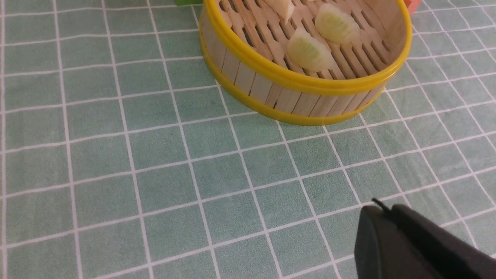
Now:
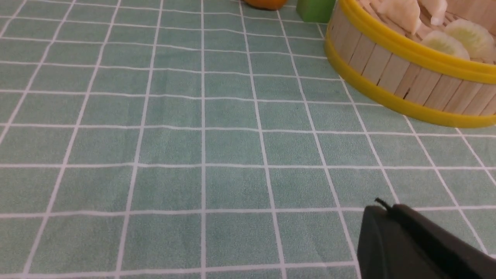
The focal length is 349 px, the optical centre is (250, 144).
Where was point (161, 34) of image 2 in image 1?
[8, 56]
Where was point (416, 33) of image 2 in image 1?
[290, 19]
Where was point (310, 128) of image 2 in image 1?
[185, 158]
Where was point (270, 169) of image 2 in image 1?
[145, 218]
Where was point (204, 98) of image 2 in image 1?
[69, 142]
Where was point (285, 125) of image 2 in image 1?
[160, 159]
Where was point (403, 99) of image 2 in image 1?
[273, 108]
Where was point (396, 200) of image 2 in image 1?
[263, 223]
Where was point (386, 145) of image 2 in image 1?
[259, 159]
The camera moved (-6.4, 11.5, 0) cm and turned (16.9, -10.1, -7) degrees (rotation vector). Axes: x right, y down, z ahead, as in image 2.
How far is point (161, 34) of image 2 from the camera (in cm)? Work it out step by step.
Match in image 1: (8, 56)
Lens distortion: small
Corrected for the turn = (8, 56) rotated by (-16.9, 10.1, 7) degrees = (102, 142)
Parallax in y = 142 − 34 = 108 px
Pixels from centre = 142 − 144 = -2 px
Depth = (focal length × move down − pixels from centre × move ahead) / parallax = (349 × 11.5 − (-2) × 0) / 108 = (4013.5 − 0) / 108 = 4013.5 / 108 = 37.2 cm
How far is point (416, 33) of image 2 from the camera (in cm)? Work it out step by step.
Match in image 1: (290, 19)
Lens distortion: small
Corrected for the turn = (290, 19) rotated by (-16.9, 10.1, 7) degrees = (359, 134)
Parallax in y = 134 − 33 = 101 px
Pixels from centre = 134 − 144 = -10 px
Depth = (focal length × move down − pixels from centre × move ahead) / parallax = (349 × 11.5 − (-10) × 0) / 101 = (4013.5 − 0) / 101 = 4013.5 / 101 = 39.7 cm
